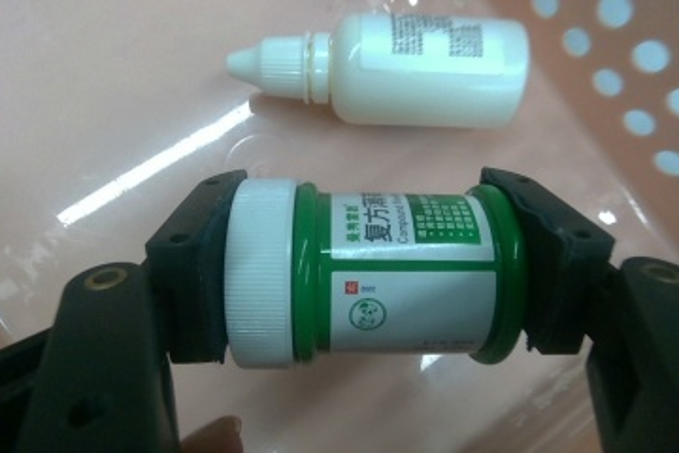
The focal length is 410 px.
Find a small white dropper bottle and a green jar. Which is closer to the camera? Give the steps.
Small white dropper bottle: at (402, 70), depth ~ 11.0 cm
Green jar: at (366, 272), depth ~ 6.9 cm
Depths: 6.9 < 11.0
Closer to the camera: green jar
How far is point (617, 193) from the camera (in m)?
0.139
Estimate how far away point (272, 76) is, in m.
0.119
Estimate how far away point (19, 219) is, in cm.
13.3
